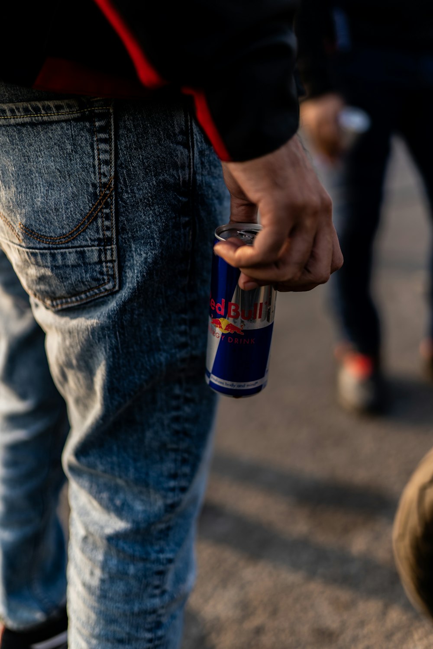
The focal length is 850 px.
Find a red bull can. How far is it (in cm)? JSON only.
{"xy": [238, 324], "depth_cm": 65.0}
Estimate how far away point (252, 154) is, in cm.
55.7
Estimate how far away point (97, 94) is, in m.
0.591
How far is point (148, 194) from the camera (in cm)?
62.1
